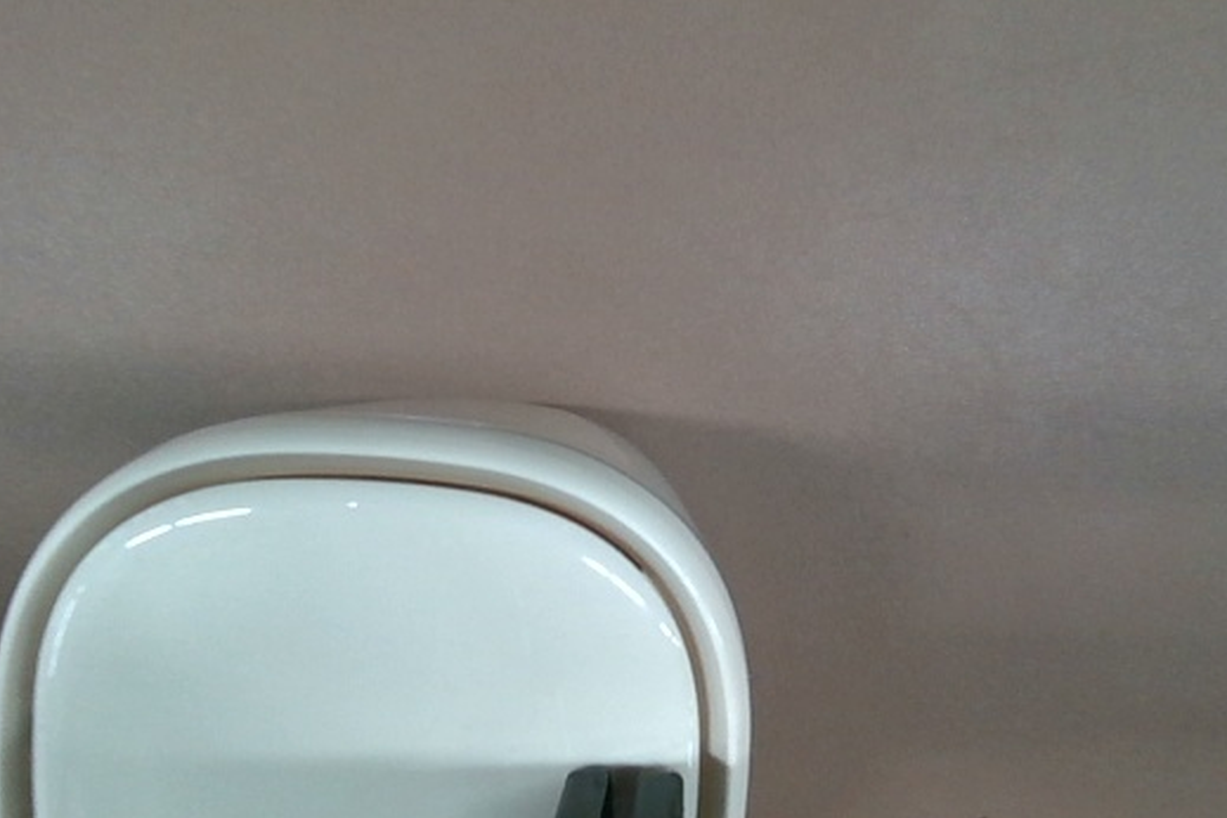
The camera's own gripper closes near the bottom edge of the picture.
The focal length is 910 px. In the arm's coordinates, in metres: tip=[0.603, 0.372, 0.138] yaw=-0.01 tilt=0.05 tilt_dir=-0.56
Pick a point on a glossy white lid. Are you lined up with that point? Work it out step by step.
Glossy white lid: at (377, 700)
Spot straight below the gripper: (644, 585)
Gap right in the picture ≈ -0.042 m
Gap up in the picture ≈ 0.019 m, ignoring height (the point only appears below the landing spot because of the viewpoint)
Picture right, in the arm's axes = (cos(yaw), sin(yaw)) = (cos(-0.01), sin(-0.01)) = (1.000, -0.010)
Picture up, in the arm's axes = (-sin(yaw), cos(yaw)) = (0.010, 1.000)
Move = gap right × picture right + gap up × picture up = -0.042 × (1.000, -0.010) + 0.019 × (0.010, 1.000) = (-0.042, 0.019) m
Goal = tip + move = (0.603, 0.372) + (-0.042, 0.019) = (0.561, 0.391) m
Length of the move = √((-0.042)² + 0.019²) = 0.046 m
Lined up (within 0.02 m)? 0.046 ≥ 0.02, so no
